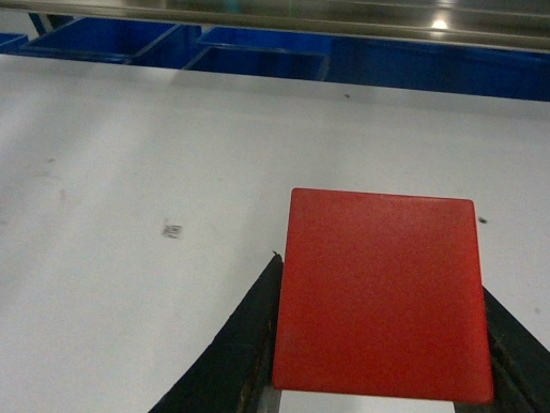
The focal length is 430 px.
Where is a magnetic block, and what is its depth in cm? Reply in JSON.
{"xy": [382, 314], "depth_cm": 7.3}
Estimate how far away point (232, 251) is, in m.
0.336
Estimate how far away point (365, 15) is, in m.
0.406
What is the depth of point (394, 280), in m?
0.075
